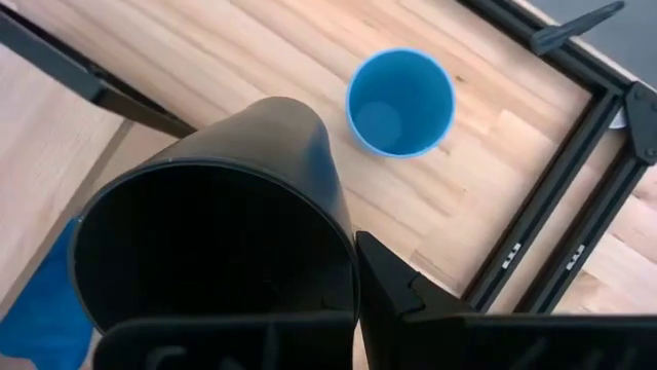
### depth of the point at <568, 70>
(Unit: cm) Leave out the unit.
34.6

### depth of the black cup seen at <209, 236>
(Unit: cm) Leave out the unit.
14.8

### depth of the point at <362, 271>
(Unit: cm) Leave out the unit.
8.6

